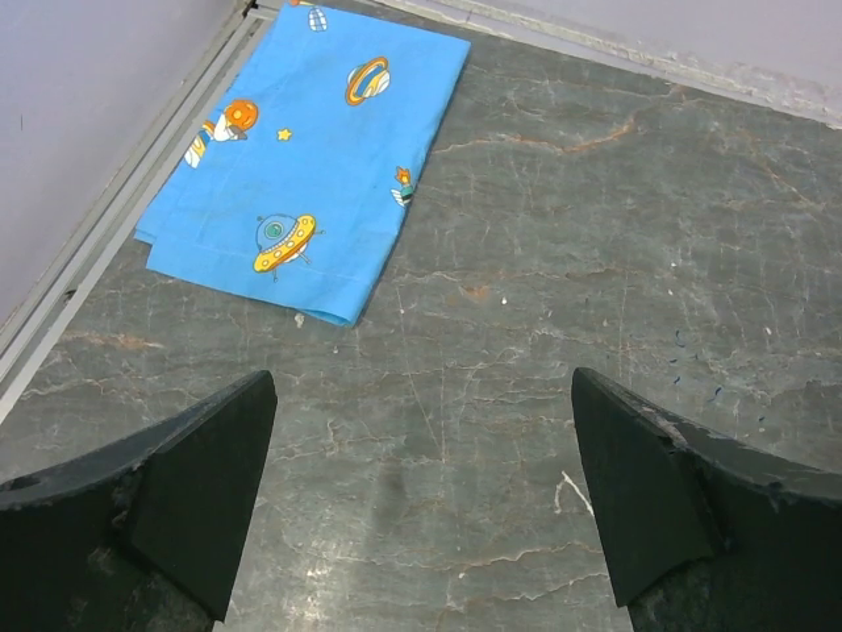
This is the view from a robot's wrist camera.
what sideways move puts the gripper in line with the blue cloth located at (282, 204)? 10.5cm to the left
what depth is the blue cloth at 38.3cm
